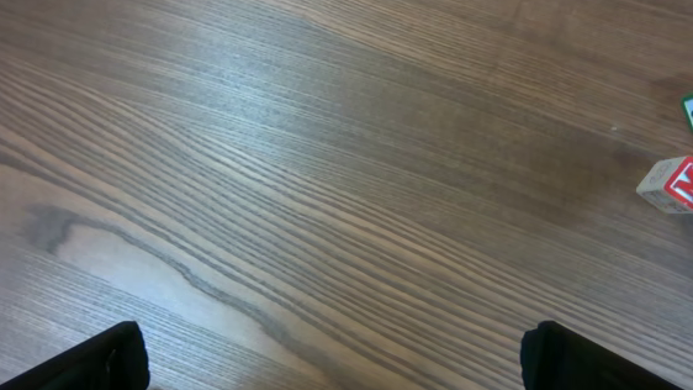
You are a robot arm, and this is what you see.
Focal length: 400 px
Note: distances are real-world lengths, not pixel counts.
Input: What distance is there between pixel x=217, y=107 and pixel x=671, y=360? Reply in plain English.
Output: They're about 411 mm apart.
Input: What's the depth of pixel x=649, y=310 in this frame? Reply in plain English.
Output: About 303 mm.
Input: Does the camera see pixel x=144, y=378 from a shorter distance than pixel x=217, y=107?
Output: yes
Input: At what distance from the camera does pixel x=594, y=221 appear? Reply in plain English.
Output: Approximately 311 mm.
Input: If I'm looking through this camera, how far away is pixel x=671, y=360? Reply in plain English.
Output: 299 mm, roughly.
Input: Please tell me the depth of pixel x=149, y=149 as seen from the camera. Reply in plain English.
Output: Approximately 348 mm.
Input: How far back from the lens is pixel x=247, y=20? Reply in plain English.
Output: 349 mm.
